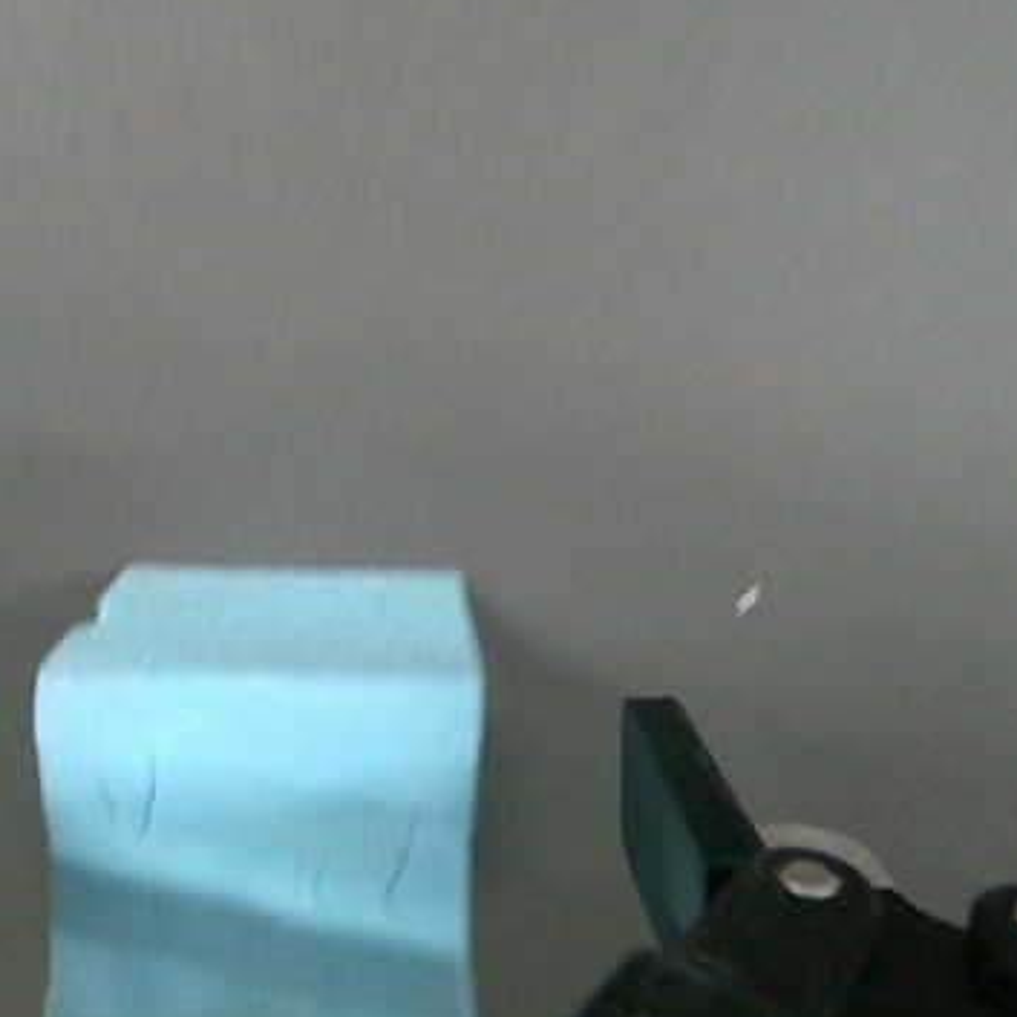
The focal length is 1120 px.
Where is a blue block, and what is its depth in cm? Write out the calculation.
Location: (257, 736)
Edge pixels: (44, 798), (473, 798)
Size in pixels = 473 - 44 = 429 px
Actual size ≈ 6.0 cm
Depth = focal length × actual size / size in pixels = 1120 × 6.0 / 429 = 15.7 cm
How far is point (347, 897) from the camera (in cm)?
15.7
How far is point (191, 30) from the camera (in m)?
0.191
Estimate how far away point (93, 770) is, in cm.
15.6
